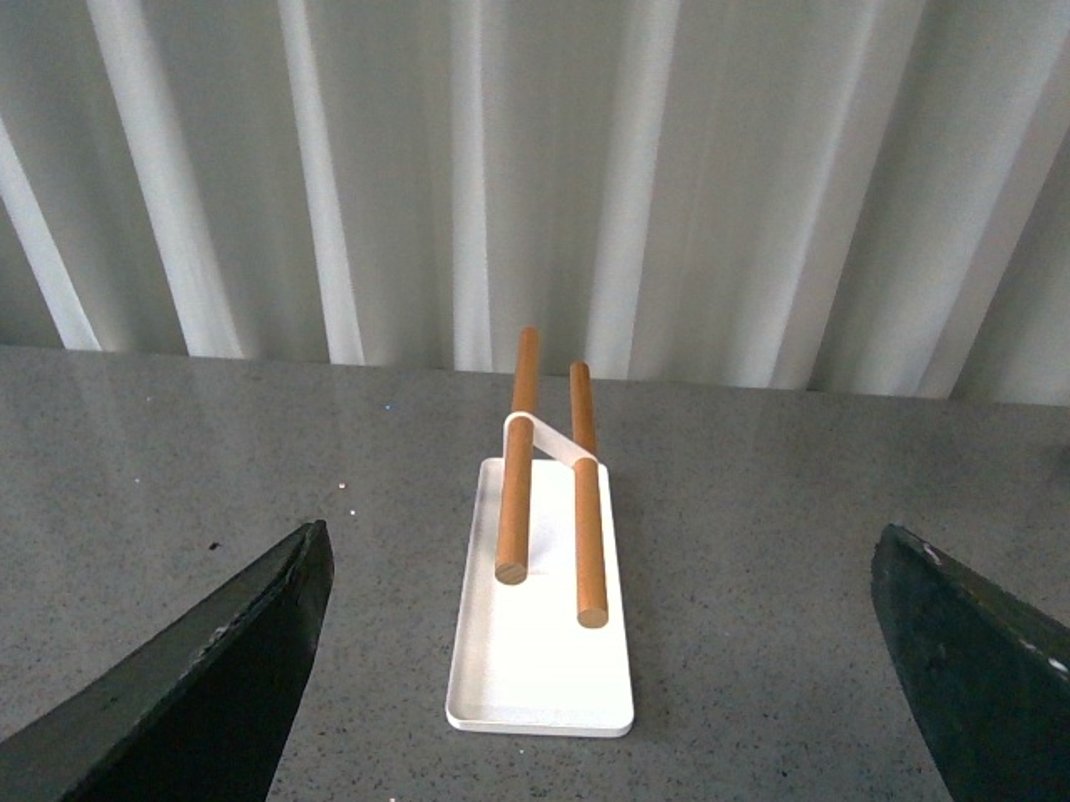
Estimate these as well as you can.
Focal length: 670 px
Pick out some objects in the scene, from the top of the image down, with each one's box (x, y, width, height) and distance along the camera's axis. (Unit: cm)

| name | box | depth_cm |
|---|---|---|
| brown wooden rod | [495, 327, 43, 258] | 31.0 |
| brown wooden rod | [570, 363, 39, 265] | 29.4 |
| white strap | [503, 411, 94, 57] | 39.3 |
| white tray | [446, 458, 188, 279] | 39.9 |

